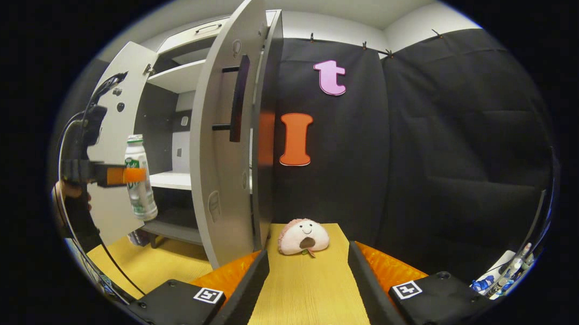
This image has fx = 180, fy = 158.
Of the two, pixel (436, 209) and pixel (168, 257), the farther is pixel (436, 209).
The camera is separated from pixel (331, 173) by 926mm.
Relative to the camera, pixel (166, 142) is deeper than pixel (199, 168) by 502mm.
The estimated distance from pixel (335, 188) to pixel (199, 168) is 838mm.
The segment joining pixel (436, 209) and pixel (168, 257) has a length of 1262mm.
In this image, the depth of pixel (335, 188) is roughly 925mm.
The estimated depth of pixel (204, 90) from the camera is 179mm.
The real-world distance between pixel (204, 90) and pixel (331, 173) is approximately 838mm.
